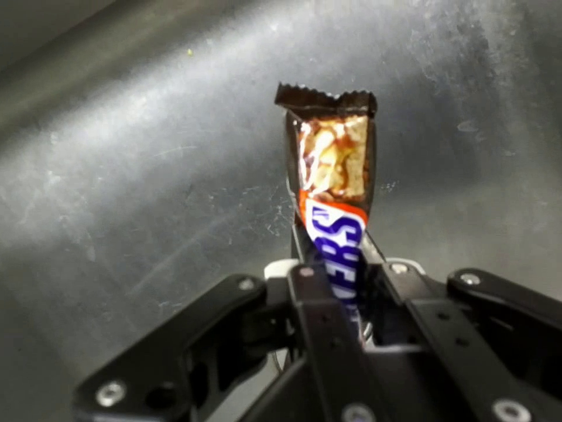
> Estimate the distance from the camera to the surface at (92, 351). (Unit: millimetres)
312 mm
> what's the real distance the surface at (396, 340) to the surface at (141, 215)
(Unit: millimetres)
215 mm
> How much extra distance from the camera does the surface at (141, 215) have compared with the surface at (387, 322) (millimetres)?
165 mm
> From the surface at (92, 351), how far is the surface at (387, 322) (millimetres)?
265 mm
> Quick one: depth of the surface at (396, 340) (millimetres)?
118 mm
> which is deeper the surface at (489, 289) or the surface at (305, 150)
the surface at (305, 150)
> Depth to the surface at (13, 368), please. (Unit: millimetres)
256 mm
